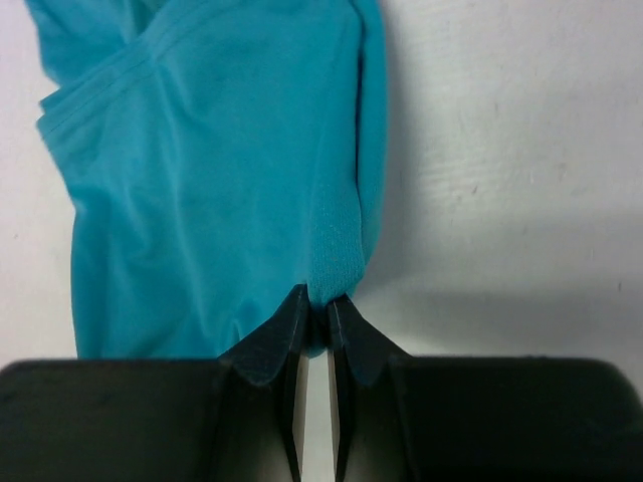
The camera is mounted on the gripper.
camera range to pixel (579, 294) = 17.1 cm
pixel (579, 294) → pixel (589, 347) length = 2.4 cm
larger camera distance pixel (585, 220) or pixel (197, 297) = Pixel (197, 297)
